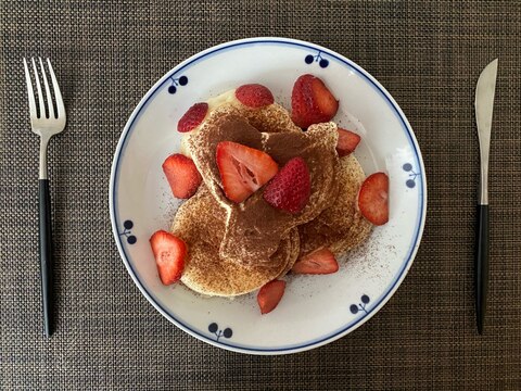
Prompt: Give the depth of the powdered dessert relative to the camera. I need it in inches.
Response: 21.7

Prompt: Give the depth of the spot at 442,151 relative to the camera. I need it in inches.
Response: 23.5

Prompt: Give the depth of the fork relative to the camera. I need it in inches.
Response: 23.1

Prompt: Give the depth of the round pancake at pixel 206,252 relative to the camera. I need it in inches.
Response: 22.7

Prompt: Give the depth of the dessert plate with pancakes at pixel 255,218 relative to the camera. I need it in inches.
Response: 21.8

Prompt: Give the depth of the white plate at pixel 303,294 relative to the camera. I need it in inches.
Response: 22.9

Prompt: What's the range from the camera to the knife, in inches?
Response: 23.2

